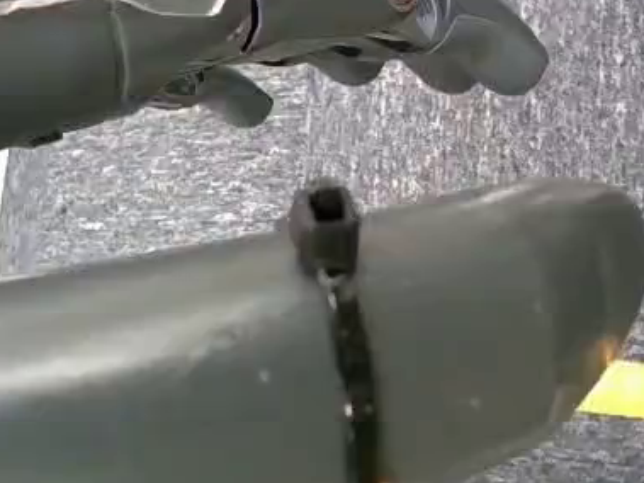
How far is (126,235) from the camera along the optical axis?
0.97 m

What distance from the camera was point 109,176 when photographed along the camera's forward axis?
1.01 m

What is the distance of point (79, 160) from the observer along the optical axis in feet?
3.47

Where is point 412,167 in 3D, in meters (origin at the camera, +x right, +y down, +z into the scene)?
(0.091, -0.074, 0.730)

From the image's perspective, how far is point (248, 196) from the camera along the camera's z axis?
0.86 m

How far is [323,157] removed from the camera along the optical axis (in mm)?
801

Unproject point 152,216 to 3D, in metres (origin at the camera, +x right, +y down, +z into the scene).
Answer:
(-0.217, -0.031, 0.951)

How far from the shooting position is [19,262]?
1.11 m

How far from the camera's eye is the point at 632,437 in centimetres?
56.1

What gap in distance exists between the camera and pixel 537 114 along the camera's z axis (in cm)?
65.9

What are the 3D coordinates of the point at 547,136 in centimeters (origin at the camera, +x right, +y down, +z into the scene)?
(20.4, -9.4, 64.9)

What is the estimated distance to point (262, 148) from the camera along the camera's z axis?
0.86 metres
